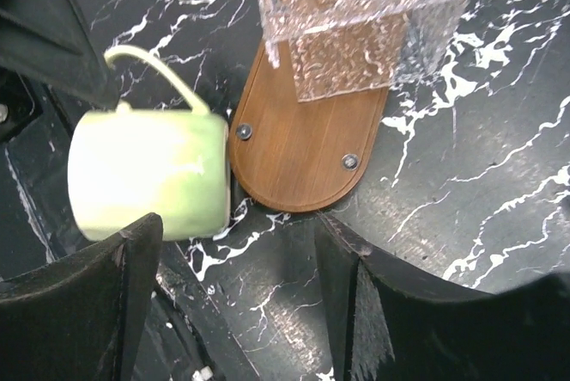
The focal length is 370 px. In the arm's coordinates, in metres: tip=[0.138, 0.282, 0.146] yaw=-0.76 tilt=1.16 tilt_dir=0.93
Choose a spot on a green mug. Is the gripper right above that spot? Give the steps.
Green mug: at (147, 157)
Where the gripper would land: (288, 248)
Offset right in the image ≈ -0.064 m
Offset up in the image ≈ 0.045 m
Image right, in the arm's axes = (cos(yaw), sin(yaw)) = (cos(-0.76), sin(-0.76)) = (0.725, -0.689)
Image up, in the arm's axes = (-sin(yaw), cos(yaw)) = (0.689, 0.725)
Move = offset right × image right + offset up × image up = -0.064 × (0.725, -0.689) + 0.045 × (0.689, 0.725) = (-0.015, 0.077) m
Goal = tip + move = (0.138, 0.282) + (-0.015, 0.077) = (0.123, 0.359) m
Length of the move = √((-0.015)² + 0.077²) = 0.078 m
Lined up (within 0.02 m)? 0.078 ≥ 0.02, so no
